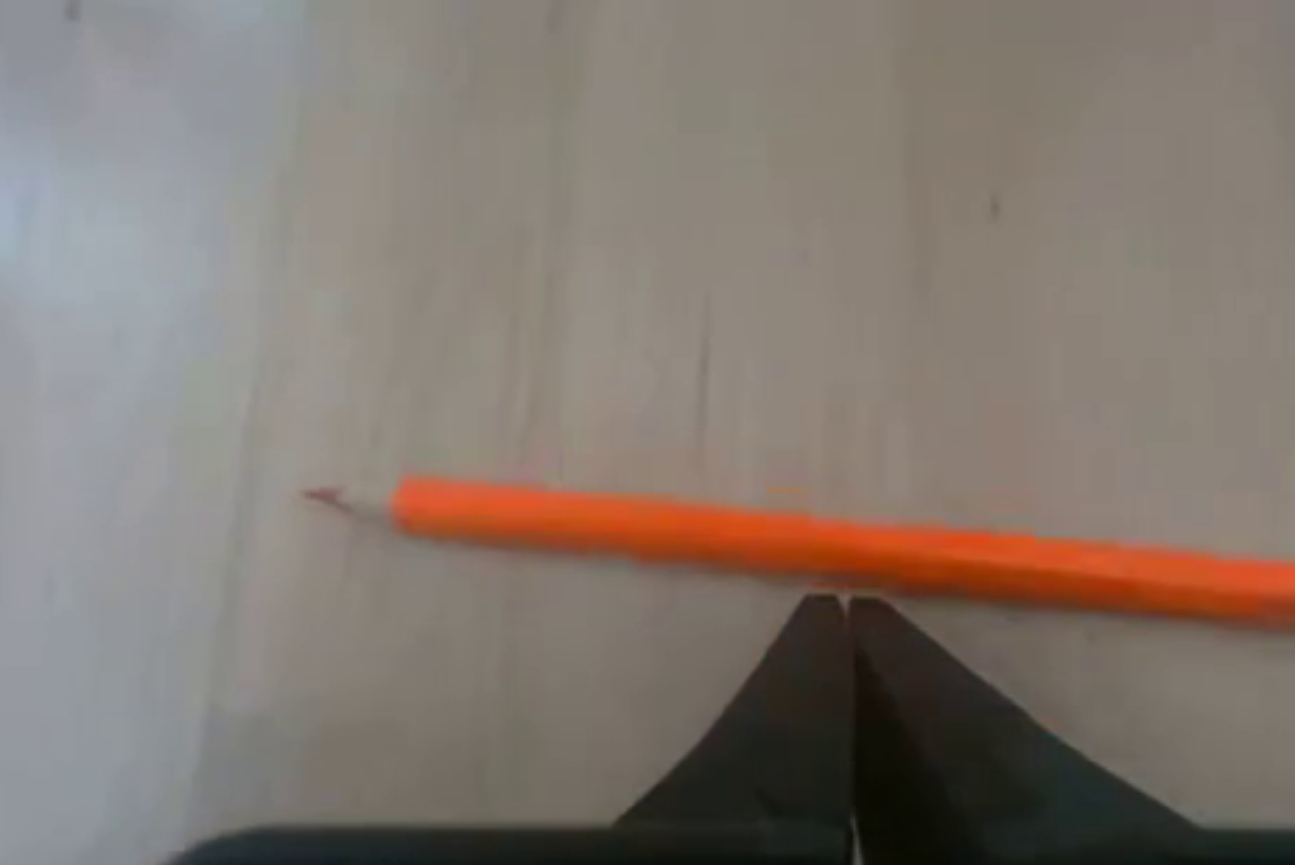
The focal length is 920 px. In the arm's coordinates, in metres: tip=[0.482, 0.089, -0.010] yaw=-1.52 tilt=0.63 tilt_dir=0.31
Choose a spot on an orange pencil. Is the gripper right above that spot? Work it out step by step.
Orange pencil: pixel (938, 561)
Going straight down, the gripper lands at: (855, 658)
Offset right in the picture ≈ 0.010 m
Offset up in the picture ≈ 0.009 m
Picture right, in the arm's axes = (cos(yaw), sin(yaw)) = (cos(-1.52), sin(-1.52)) = (0.051, -0.999)
Picture up, in the arm's axes = (-sin(yaw), cos(yaw)) = (0.999, 0.051)
Move = offset right * picture right + offset up * picture up = 0.010 * (0.051, -0.999) + 0.009 * (0.999, 0.051) = (0.010, -0.010) m
Target = tip + move = (0.482, 0.089) + (0.010, -0.010) = (0.492, 0.079) m
Length of the move = sqrt(0.010^2 + (-0.010)^2) = 0.014 m
Lined up (within 0.02 m)? 0.014 < 0.02, so yes
